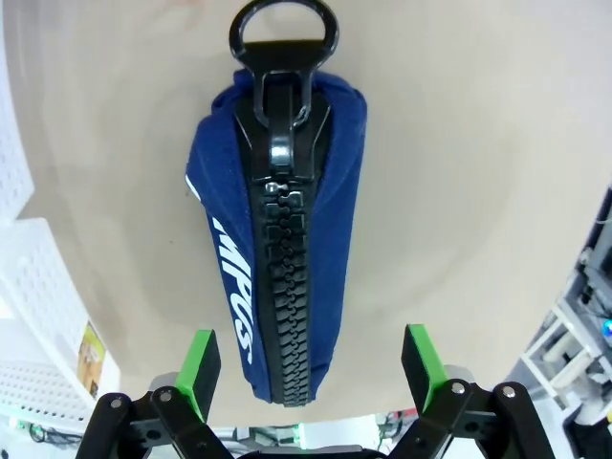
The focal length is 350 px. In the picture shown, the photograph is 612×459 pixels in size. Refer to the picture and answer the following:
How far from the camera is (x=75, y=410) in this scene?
0.863 ft

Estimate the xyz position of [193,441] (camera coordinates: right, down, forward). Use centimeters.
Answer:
(-3.0, 5.5, 7.7)

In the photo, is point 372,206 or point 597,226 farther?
point 597,226

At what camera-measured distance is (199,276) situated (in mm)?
248

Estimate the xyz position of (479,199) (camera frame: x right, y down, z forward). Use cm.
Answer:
(13.0, -2.6, 23.9)

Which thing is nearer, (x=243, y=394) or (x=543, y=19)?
(x=543, y=19)

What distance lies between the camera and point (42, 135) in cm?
17.0

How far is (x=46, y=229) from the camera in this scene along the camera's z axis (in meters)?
0.203

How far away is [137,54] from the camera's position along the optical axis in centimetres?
15.7

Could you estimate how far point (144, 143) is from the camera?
0.615ft

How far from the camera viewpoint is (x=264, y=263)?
0.419ft

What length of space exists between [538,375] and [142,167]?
243.2cm

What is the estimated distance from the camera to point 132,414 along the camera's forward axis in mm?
85

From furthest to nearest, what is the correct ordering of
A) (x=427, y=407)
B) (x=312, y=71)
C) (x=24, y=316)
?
(x=24, y=316), (x=312, y=71), (x=427, y=407)

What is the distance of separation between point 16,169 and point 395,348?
35.8 cm

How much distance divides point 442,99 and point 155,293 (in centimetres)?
24.8

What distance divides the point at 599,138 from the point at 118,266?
413mm
